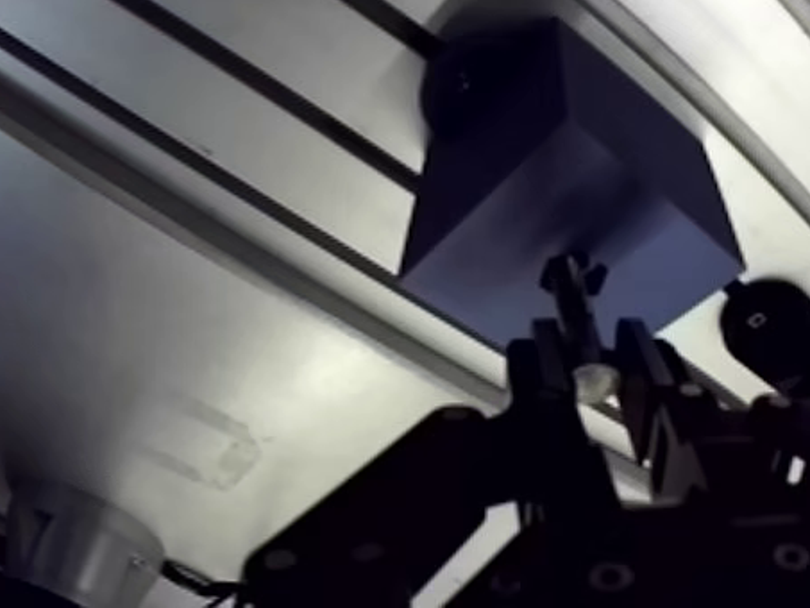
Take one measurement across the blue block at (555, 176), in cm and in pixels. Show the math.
True span ~ 10.0 cm
Opposite edges: (417, 191), (708, 161)
Span in pixels = sqrt((708 - 417)**2 + (191 - 161)**2) = 293 px
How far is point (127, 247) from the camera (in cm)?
28.0
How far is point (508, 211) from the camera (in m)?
0.183
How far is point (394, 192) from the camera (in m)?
0.267
